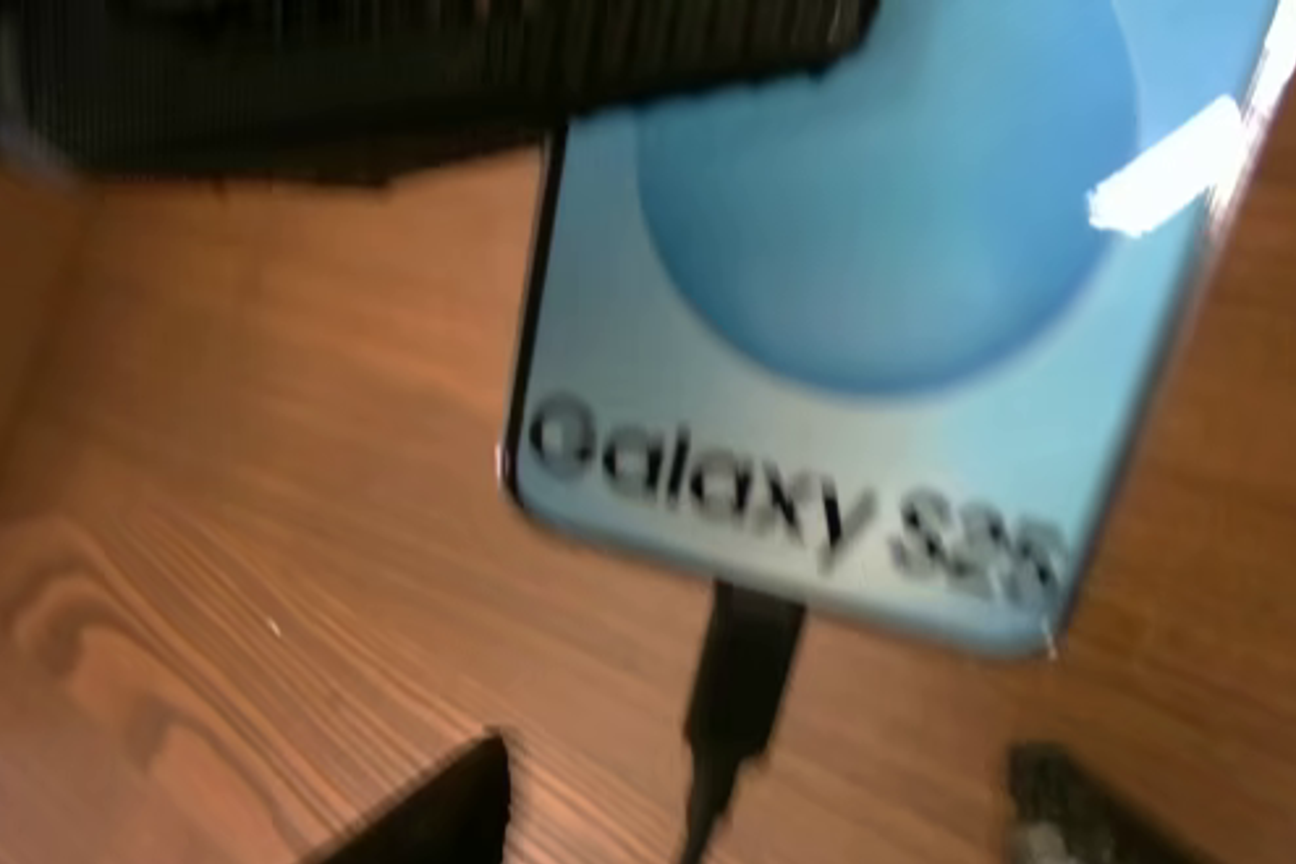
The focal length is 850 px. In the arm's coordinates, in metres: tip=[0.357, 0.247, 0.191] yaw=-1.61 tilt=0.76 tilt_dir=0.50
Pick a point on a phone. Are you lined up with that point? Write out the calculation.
Phone: at (870, 260)
Where the gripper would land if lowered straight down: (1047, 695)
Gap right in the image ≈ 0.017 m (as if seen from straight overhead; perspective puts the point's pixel left of the landing spot)
Gap up in the image ≈ 0.056 m
Image right, in the arm's axes = (cos(yaw), sin(yaw)) = (cos(-1.61), sin(-1.61)) = (-0.039, -0.999)
Image up, in the arm's axes = (-sin(yaw), cos(yaw)) = (0.999, -0.039)
Move = gap right * image right + gap up * image up = 0.017 * (-0.039, -0.999) + 0.056 * (0.999, -0.039) = (0.055, -0.019) m
New position = tip + move = (0.357, 0.247) + (0.055, -0.019) = (0.412, 0.228) m
Length of the move = sqrt(0.055^2 + (-0.019)^2) = 0.058 m
Lined up (within 0.02 m)? 0.058 >= 0.02, so no
